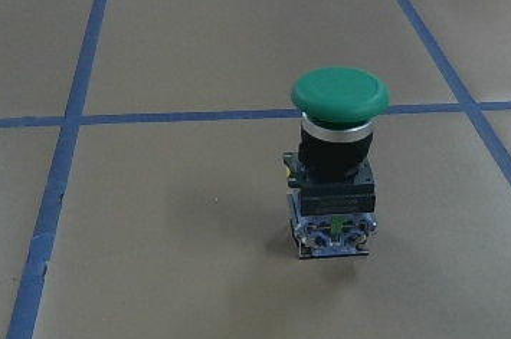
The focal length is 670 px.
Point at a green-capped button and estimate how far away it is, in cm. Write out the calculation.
Location: (340, 96)
Opposite edges: (291, 97), (387, 97)
Size in the image = 387 - 291 = 96 px
Physical size ~ 3.7 cm
Distance from the camera = focal length * physical size / size in the image = 670 * 3.7 / 96 = 25.8 cm
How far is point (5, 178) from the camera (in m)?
0.339
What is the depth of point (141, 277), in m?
0.288
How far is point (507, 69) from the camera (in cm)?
45.1
